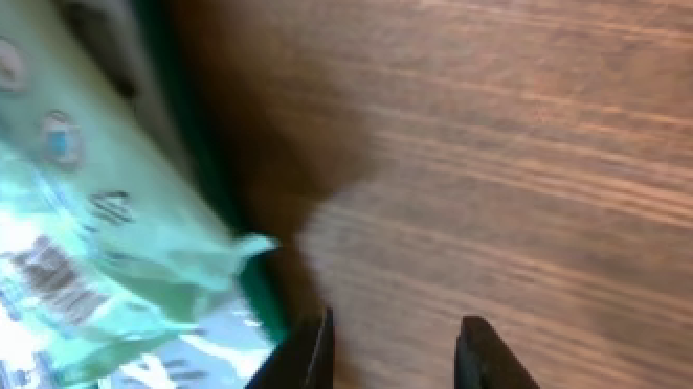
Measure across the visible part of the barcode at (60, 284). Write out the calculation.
Real size ≈ 2.3 cm
Opposite edges: (28, 249), (88, 316)
Apparent size = √((88 − 28)² + (316 − 249)²) = 90 px
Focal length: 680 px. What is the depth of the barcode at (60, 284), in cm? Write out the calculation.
Depth = focal length × real size ÷ apparent size = 680 × 2.3 ÷ 90 = 17.4 cm
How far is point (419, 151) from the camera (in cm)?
14.1
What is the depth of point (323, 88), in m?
0.147
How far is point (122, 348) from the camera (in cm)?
16.9
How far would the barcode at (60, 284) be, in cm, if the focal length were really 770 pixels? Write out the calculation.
Depth = focal length × real size ÷ apparent size = 770 × 2.3 ÷ 90 = 19.7 cm
